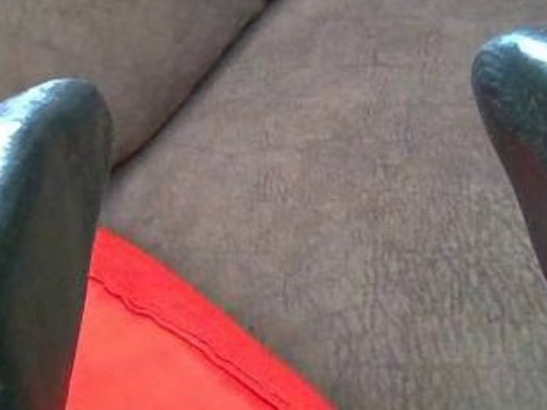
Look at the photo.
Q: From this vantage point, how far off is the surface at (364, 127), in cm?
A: 26.4
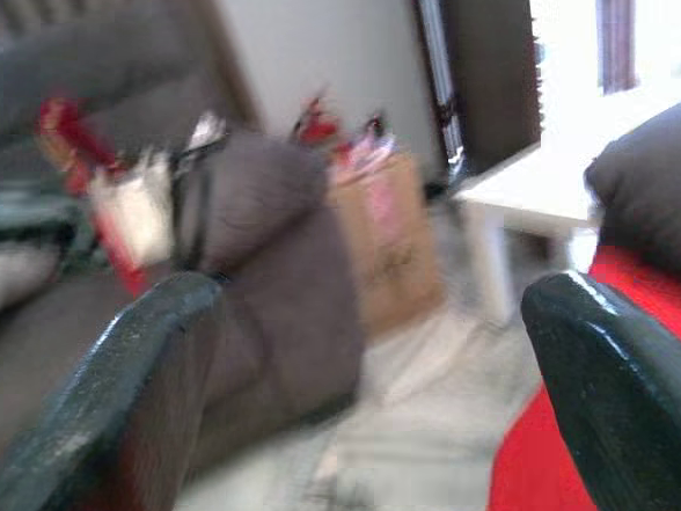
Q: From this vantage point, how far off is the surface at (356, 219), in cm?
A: 105.1
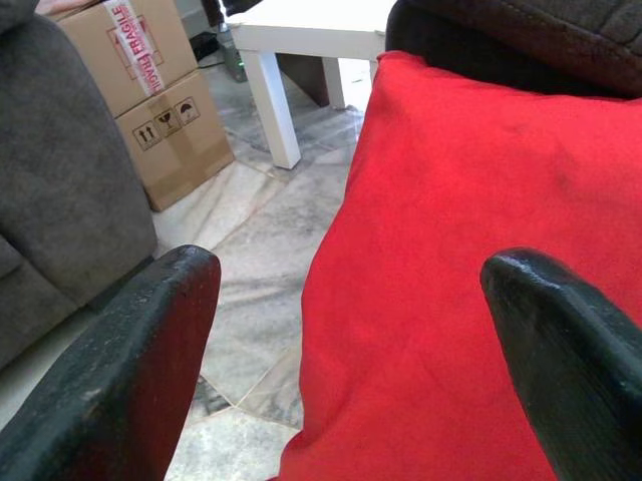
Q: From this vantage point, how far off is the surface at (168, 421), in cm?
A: 7.0
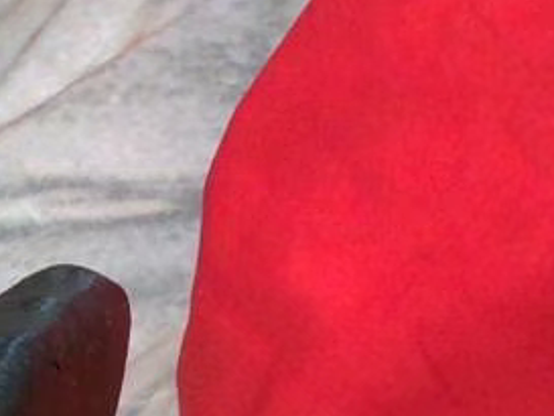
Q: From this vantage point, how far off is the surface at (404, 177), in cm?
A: 27.5
